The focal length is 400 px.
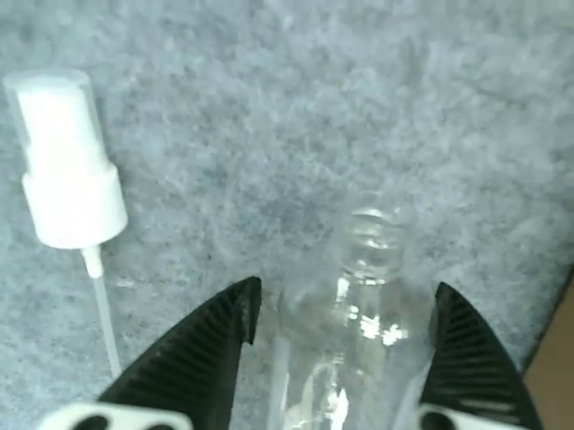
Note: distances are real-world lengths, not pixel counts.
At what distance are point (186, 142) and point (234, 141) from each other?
0.044 ft

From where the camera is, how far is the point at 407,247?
0.393 ft

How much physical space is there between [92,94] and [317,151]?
5.9 cm

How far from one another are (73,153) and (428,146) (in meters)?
0.089

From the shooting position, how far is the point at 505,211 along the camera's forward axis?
11.3cm

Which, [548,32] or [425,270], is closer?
[548,32]

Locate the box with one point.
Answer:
(563, 358)

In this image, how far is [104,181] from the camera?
0.105m

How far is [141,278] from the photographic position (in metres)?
0.135

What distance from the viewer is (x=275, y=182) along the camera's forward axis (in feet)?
0.373

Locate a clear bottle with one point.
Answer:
(367, 305)

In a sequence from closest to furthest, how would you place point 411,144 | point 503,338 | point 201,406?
1. point 201,406
2. point 411,144
3. point 503,338

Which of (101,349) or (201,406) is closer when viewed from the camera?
(201,406)

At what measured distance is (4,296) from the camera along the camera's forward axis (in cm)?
14.3

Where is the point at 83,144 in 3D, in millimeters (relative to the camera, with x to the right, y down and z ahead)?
(-52, -17, 99)

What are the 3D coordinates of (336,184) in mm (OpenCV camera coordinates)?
(11, -9, 113)

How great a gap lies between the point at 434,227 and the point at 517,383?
0.047 meters

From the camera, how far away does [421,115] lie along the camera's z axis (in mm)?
102

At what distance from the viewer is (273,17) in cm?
9.4
